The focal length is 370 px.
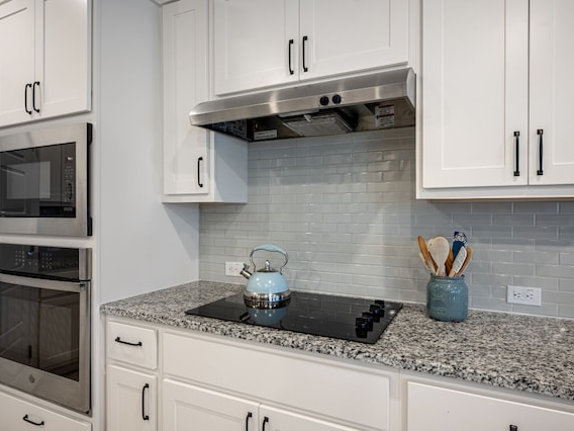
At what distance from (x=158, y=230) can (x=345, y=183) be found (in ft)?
3.38

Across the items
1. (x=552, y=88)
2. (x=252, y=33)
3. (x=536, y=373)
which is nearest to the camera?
(x=536, y=373)

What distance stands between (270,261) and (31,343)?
126cm

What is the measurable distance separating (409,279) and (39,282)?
1.77m

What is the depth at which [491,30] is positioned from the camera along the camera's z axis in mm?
1271

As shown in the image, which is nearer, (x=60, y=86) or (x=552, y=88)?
(x=552, y=88)

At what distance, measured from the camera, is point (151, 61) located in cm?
196

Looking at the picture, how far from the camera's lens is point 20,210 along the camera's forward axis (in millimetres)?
1886

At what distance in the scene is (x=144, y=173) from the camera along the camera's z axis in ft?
6.30

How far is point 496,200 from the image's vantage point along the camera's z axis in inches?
59.3

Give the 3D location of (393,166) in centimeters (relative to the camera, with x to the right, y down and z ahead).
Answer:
(52, -24, 176)

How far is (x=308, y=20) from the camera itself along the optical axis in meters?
1.58

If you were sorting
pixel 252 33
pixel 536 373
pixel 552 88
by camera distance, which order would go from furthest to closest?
pixel 252 33
pixel 552 88
pixel 536 373

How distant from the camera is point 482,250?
5.19 feet

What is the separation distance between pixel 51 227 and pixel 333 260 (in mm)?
1378

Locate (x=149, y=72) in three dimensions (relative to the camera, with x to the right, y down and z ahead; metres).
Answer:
(-0.72, -0.75, 1.95)

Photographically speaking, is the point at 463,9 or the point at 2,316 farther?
the point at 2,316

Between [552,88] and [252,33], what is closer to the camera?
[552,88]

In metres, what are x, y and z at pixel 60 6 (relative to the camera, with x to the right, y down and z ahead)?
(-1.07, -0.99, 1.77)

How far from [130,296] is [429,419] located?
1.44 metres

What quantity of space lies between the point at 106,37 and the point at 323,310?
5.24 feet

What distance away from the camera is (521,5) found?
123 cm

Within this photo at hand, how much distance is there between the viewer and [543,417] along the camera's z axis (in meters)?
0.95
